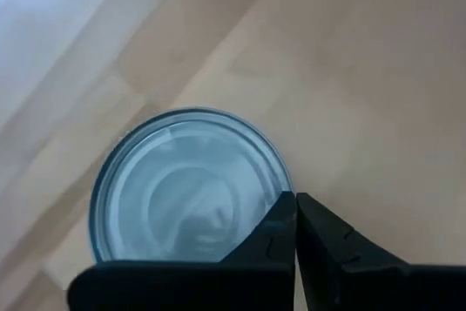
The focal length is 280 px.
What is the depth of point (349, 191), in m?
0.121
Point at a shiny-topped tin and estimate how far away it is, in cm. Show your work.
Location: (192, 179)
Edges: (95, 184), (291, 185)
Span in the image = sqrt((291 - 95)^2 + (185 - 184)^2) = 196 px
Physical span: about 8.6 cm
Distance from the camera = focal length * physical span / span in the image = 280 * 8.6 / 196 = 12.3 cm
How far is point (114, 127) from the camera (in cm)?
13.8
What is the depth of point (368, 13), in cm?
13.0
